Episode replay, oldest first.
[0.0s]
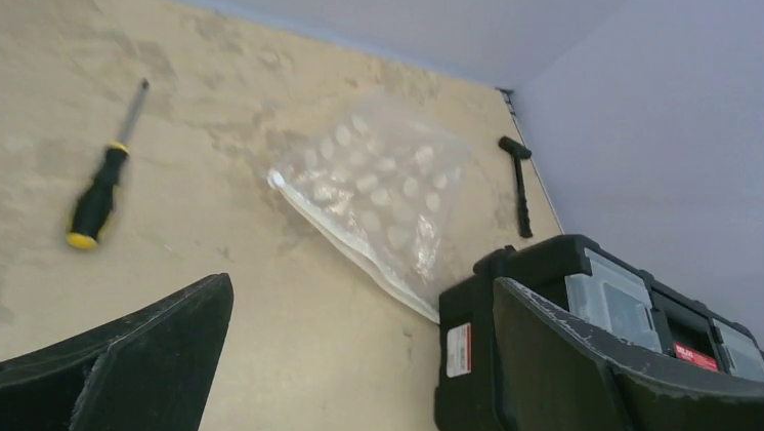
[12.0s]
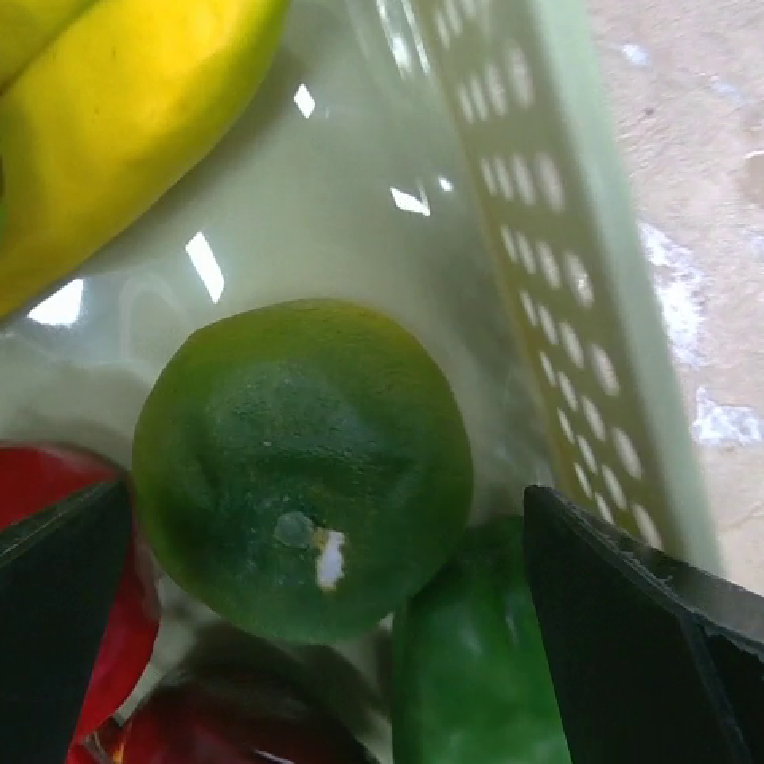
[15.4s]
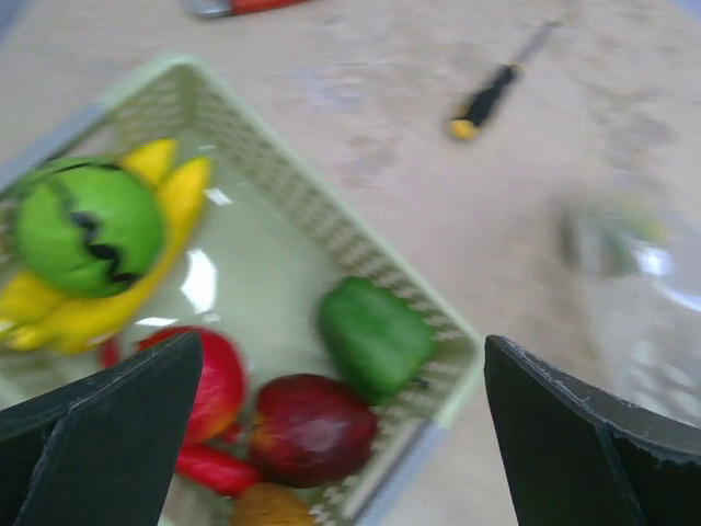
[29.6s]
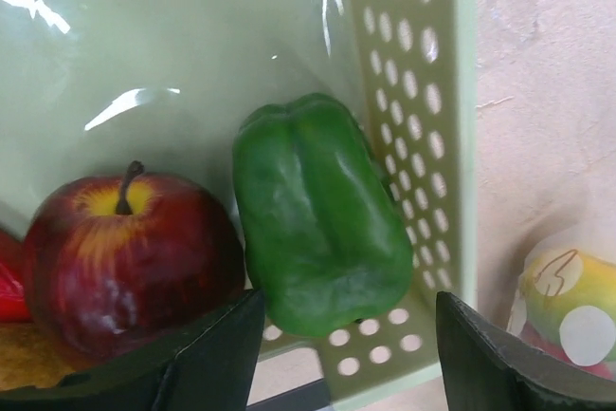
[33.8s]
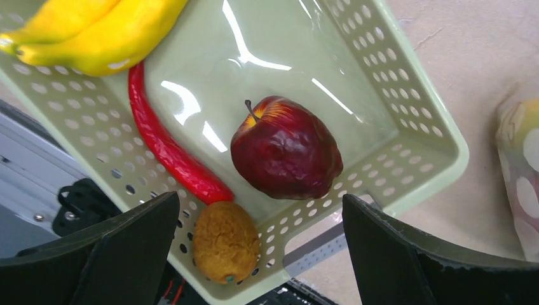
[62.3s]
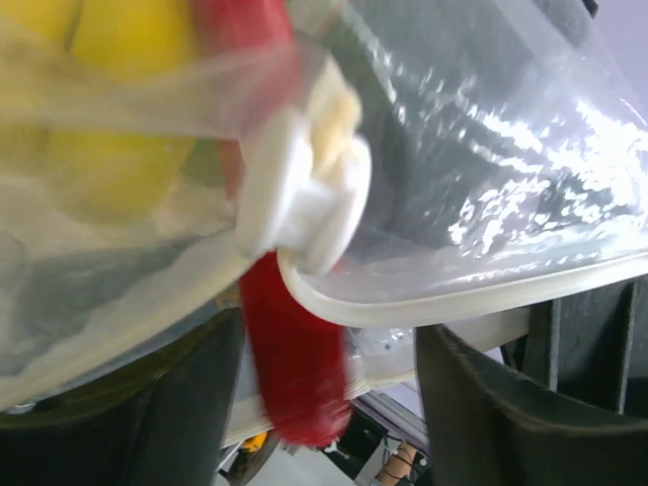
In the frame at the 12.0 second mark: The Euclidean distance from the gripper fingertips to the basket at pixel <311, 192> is seven centimetres.
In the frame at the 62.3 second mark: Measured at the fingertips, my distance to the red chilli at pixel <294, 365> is three centimetres.
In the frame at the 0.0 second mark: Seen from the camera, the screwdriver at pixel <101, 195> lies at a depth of thirty-seven centimetres.
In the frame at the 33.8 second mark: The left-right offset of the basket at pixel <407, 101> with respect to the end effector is ten centimetres right.
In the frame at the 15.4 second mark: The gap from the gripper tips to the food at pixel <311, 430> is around seventeen centimetres.
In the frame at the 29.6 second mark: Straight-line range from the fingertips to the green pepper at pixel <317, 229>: three centimetres.
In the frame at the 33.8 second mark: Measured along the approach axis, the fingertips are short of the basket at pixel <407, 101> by seven centimetres.
